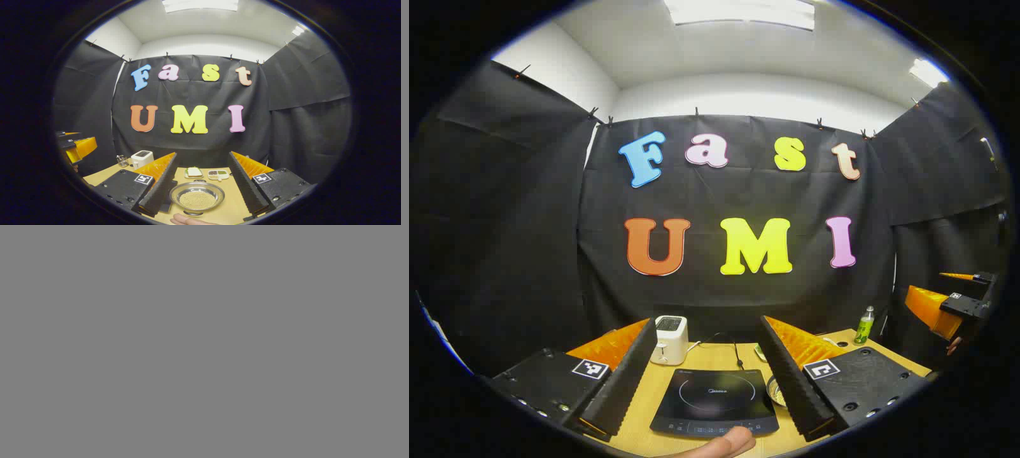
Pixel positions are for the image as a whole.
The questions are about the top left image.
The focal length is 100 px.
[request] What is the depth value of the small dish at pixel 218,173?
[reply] 665 mm.
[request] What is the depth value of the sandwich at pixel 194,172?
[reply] 655 mm.
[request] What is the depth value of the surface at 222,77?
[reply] 1025 mm.
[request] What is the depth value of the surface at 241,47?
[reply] 1493 mm.
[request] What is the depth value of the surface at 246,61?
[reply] 1080 mm.
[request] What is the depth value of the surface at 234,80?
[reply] 1020 mm.
